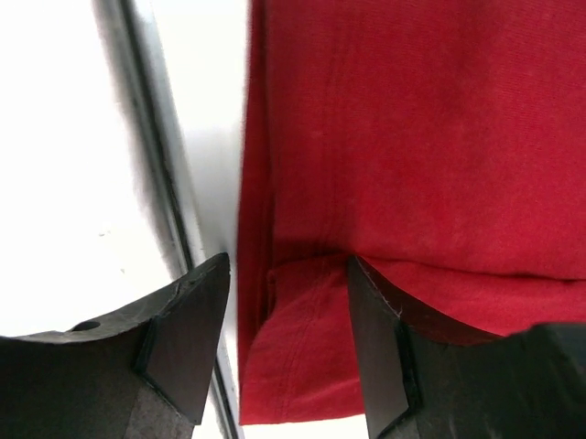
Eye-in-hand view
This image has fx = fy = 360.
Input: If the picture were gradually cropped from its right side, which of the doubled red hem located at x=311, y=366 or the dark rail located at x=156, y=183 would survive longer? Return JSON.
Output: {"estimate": "the dark rail"}
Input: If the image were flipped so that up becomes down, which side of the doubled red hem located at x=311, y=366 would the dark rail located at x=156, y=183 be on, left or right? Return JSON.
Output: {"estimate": "left"}
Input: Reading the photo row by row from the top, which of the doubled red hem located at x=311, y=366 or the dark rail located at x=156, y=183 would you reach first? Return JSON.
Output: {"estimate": "the dark rail"}
